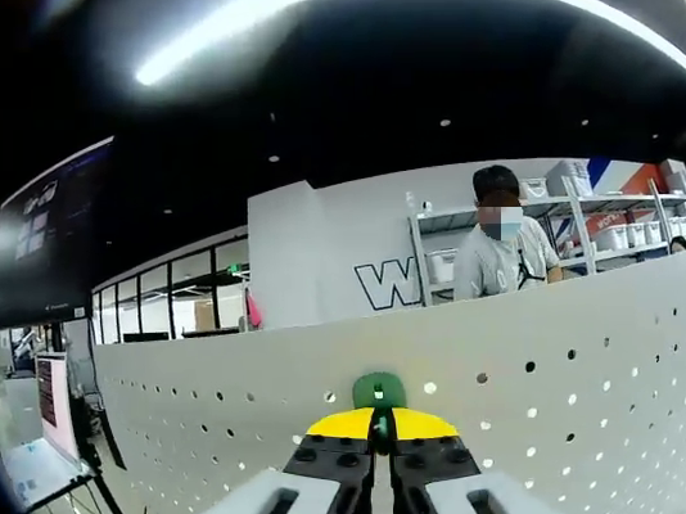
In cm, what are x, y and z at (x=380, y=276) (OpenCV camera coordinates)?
(36.0, 18.9, 255.9)

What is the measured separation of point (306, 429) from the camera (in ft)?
0.41

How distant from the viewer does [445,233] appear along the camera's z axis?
96.87 inches

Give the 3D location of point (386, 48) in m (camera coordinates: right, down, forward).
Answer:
(0.245, -1.526, 1.523)

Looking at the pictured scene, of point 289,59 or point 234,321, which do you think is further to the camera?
point 234,321

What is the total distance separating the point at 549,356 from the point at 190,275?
4439 millimetres

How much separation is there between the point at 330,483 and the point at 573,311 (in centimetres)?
13.1

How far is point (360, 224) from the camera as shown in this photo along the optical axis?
2.71 meters

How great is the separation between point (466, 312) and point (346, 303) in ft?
8.17

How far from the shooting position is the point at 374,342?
0.12m

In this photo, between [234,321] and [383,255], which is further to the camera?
[234,321]

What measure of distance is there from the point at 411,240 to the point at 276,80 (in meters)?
1.89

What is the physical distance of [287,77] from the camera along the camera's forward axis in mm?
1726

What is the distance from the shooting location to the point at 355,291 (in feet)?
8.46

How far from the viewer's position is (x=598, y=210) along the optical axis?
1935 mm

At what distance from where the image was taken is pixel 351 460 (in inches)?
2.42

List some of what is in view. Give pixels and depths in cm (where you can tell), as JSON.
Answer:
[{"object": "green hook assembly", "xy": [379, 391], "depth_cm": 11.3}, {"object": "person", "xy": [497, 255]}, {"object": "plate", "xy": [568, 389], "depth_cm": 9.0}]

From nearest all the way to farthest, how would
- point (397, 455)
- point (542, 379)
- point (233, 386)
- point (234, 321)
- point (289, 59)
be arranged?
point (397, 455) → point (542, 379) → point (233, 386) → point (289, 59) → point (234, 321)
